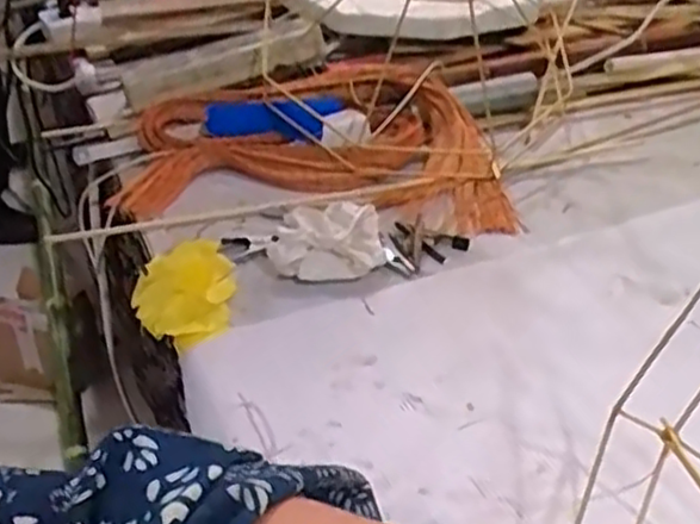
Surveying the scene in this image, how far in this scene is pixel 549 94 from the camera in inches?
36.41

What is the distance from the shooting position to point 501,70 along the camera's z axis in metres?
0.938

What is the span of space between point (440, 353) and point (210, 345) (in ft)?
0.573

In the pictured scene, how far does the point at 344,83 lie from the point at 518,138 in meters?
0.198

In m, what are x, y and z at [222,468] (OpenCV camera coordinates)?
(-0.041, 0.067, 0.261)

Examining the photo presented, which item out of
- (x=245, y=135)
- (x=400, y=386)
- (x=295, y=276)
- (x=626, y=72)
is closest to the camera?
(x=400, y=386)

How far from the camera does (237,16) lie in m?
1.209

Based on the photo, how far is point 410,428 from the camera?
0.547 metres

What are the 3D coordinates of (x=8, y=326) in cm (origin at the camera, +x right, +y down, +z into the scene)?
(-70.1, 13.4, 166.5)

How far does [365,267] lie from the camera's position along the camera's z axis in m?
0.672

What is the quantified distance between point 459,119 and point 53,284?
1.117 metres

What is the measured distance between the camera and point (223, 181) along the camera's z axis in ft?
2.660

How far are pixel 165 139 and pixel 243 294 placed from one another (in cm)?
28.0

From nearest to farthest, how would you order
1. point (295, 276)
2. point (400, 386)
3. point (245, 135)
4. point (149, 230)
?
point (400, 386)
point (295, 276)
point (149, 230)
point (245, 135)

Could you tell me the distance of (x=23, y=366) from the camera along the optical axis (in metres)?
1.691

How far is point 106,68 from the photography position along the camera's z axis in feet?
3.619

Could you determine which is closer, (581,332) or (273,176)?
(581,332)

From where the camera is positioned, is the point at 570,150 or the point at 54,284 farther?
the point at 54,284

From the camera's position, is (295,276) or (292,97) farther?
(292,97)

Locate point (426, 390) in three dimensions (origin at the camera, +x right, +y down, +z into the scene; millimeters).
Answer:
(55, 92, 581)

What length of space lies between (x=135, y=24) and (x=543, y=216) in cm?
69.5

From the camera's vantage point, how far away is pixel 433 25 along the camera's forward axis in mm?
1003

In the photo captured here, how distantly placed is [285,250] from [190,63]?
13.96 inches
